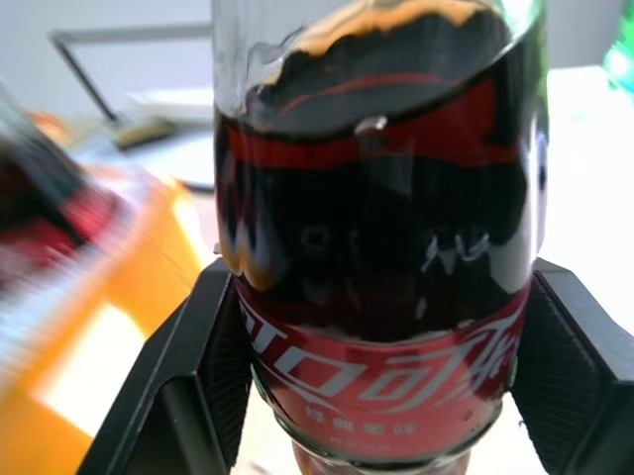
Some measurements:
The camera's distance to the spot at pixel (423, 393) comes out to 58 millimetres.
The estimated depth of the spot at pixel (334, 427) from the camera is 62 millimetres.
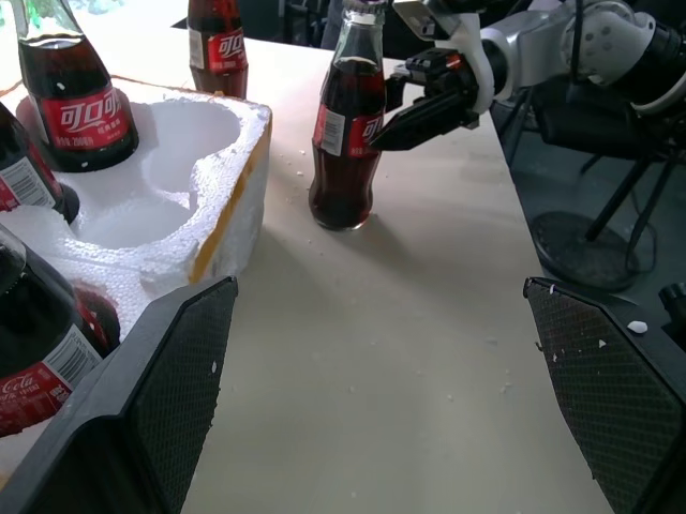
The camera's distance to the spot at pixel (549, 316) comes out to 91 millimetres.
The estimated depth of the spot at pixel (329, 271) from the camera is 322 millimetres.
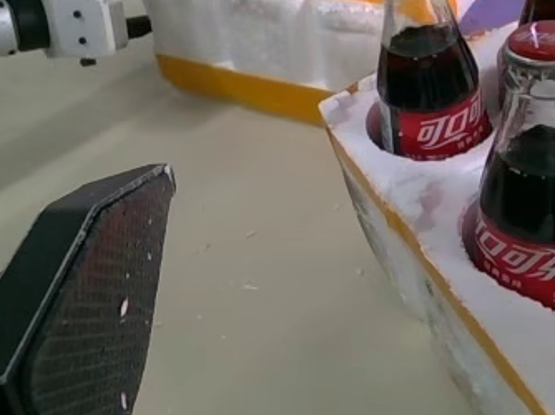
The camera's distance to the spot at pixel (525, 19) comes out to 296 millimetres.
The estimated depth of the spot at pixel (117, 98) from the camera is 555 millimetres.
